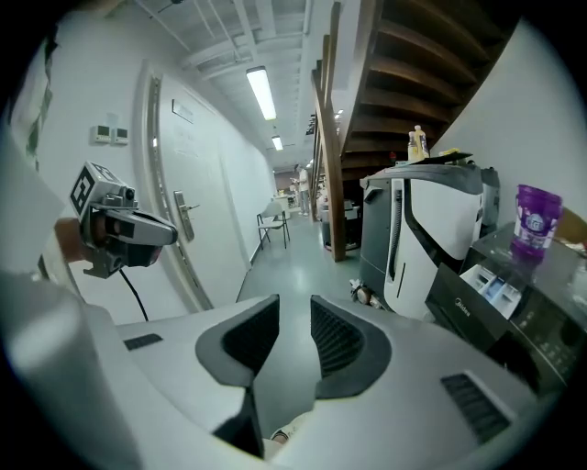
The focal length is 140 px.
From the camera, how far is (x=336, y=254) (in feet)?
5.854

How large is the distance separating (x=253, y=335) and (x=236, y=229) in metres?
1.788

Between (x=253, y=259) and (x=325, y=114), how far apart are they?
2204 mm

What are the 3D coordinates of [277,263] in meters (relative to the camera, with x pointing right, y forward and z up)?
(-0.272, 2.028, -0.486)

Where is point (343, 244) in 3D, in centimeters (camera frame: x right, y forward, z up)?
(61.9, 173.2, -17.1)

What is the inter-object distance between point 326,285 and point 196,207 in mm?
1472

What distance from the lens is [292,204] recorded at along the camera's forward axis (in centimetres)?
437.2

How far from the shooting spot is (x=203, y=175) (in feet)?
3.555

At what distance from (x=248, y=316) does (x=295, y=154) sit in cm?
456.2

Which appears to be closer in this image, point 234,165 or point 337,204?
point 337,204

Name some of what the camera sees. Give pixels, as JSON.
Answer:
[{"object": "wooden staircase", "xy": [395, 55]}]

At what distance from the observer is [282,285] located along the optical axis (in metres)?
1.572

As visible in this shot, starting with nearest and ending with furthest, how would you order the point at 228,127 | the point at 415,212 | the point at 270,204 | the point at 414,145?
the point at 415,212 → the point at 414,145 → the point at 228,127 → the point at 270,204

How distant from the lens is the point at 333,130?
4.213 ft

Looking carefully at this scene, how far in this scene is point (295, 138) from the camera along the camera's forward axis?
3.568m

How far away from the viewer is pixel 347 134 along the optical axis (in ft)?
3.610

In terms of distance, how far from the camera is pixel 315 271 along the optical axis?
5.644 ft

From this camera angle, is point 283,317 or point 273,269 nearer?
point 283,317
